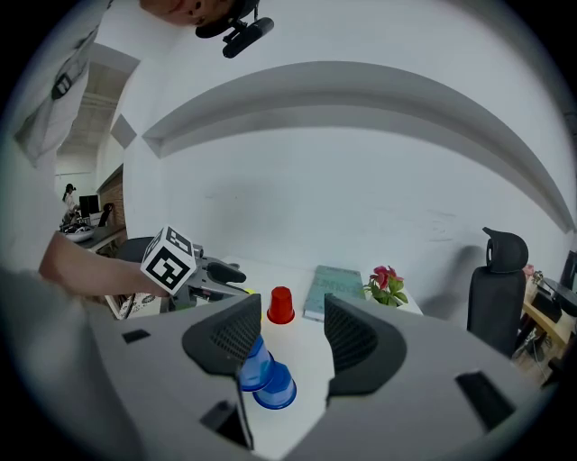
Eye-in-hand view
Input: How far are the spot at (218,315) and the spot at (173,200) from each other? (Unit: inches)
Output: 38.9in
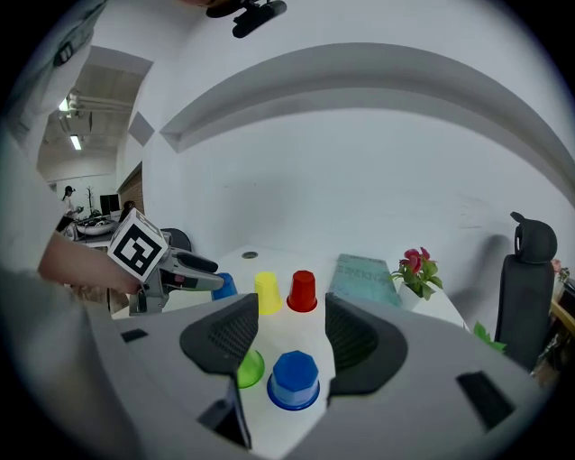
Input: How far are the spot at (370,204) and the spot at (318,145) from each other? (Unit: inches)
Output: 10.8in
